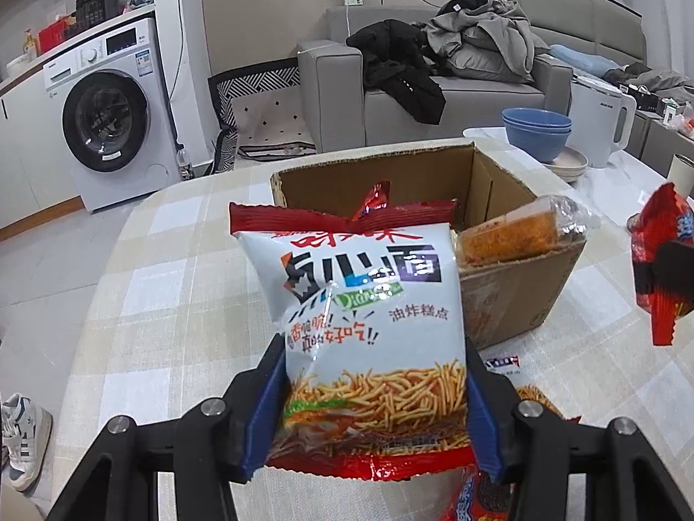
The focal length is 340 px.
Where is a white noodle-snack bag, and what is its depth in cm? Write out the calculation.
Location: (364, 309)
Edge pixels: (285, 351), (463, 334)
Size in the image = sqrt((463 - 285)^2 + (351 - 334)^2) = 179 px
Actual size: about 6.0 cm
Depth = focal length * actual size / size in the image = 340 * 6.0 / 179 = 11.4 cm
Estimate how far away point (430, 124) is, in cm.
161.0
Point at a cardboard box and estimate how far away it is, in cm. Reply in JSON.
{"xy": [508, 299], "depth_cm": 27.3}
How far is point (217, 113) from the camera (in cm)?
195.6
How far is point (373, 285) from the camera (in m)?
0.116
